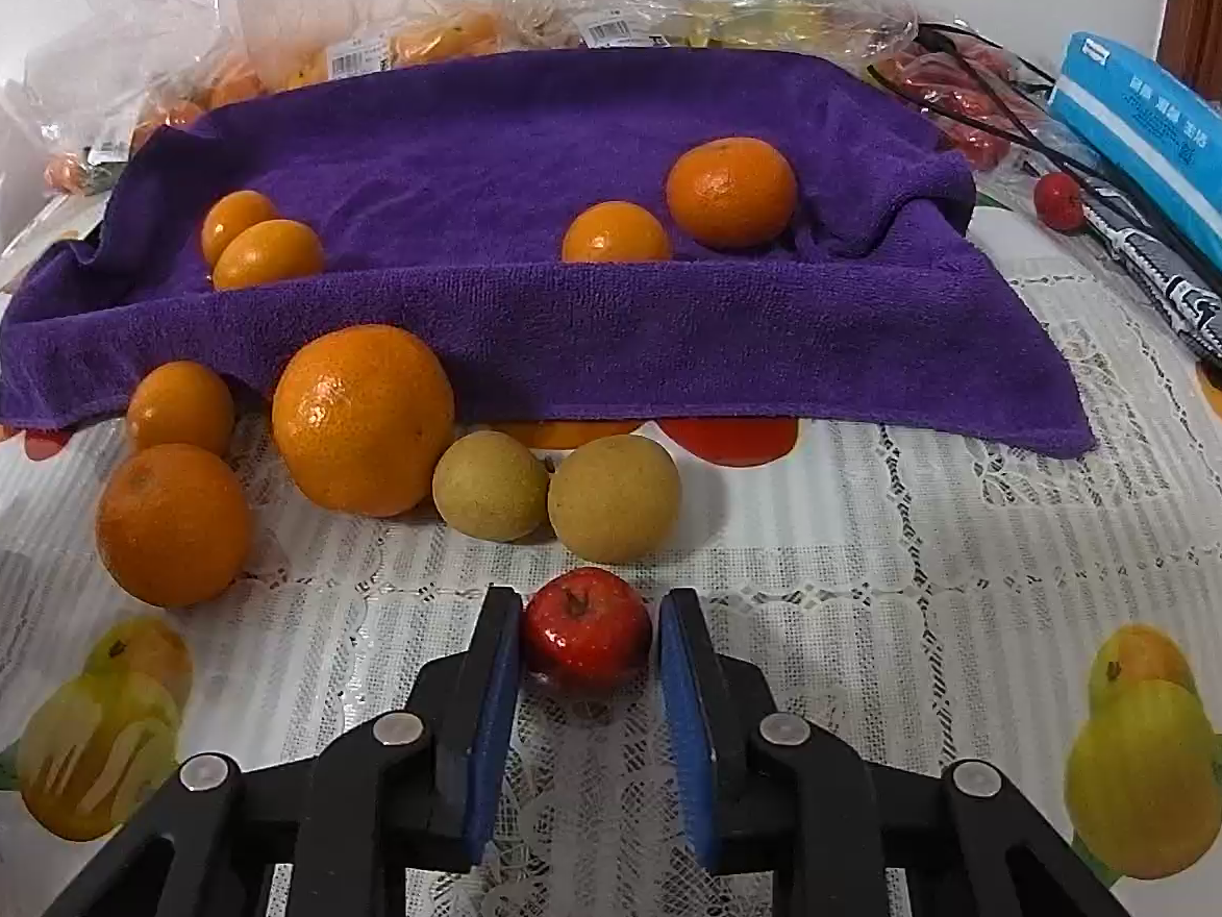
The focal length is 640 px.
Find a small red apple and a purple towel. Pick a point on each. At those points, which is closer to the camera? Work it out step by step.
Small red apple: at (587, 636), depth: about 10.8 cm
Purple towel: at (475, 175), depth: about 25.2 cm
Depths: 10.8 < 25.2
Closer: small red apple
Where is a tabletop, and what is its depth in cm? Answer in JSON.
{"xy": [944, 623], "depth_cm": 12.0}
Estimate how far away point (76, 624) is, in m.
0.129
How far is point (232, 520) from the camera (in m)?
0.131
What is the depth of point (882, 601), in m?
0.126
